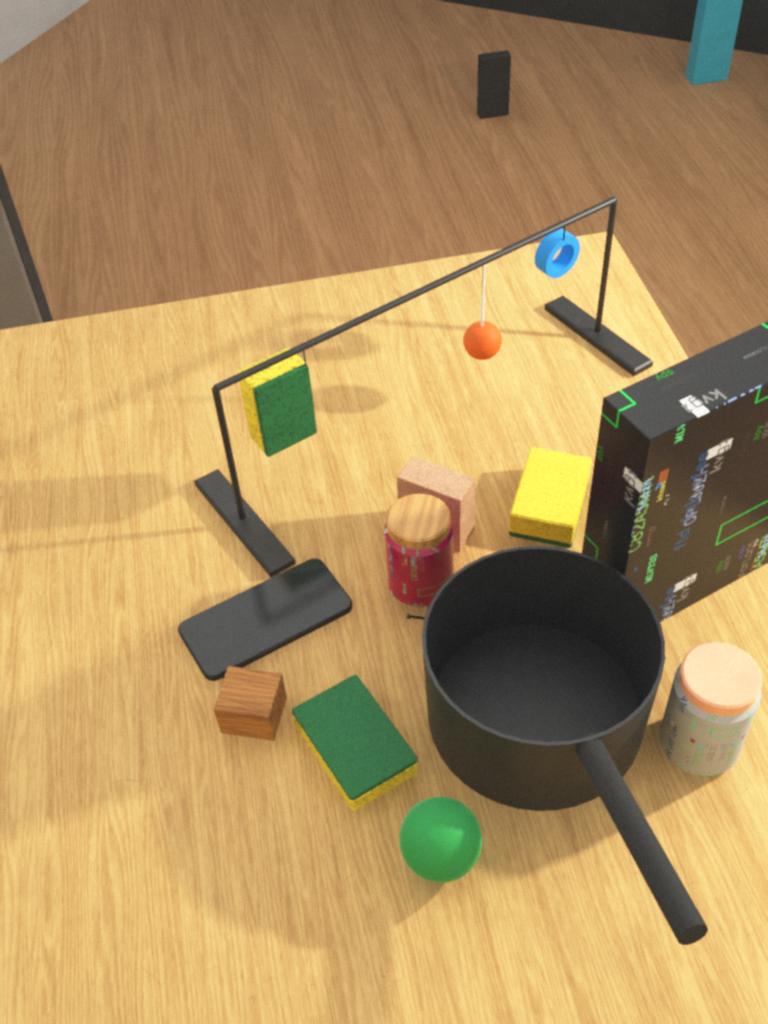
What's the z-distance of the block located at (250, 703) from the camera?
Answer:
around 38.4 inches
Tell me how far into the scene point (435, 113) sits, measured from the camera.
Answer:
around 139.4 inches
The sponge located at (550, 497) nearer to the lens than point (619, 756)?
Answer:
no
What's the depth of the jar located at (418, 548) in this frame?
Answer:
around 40.2 inches
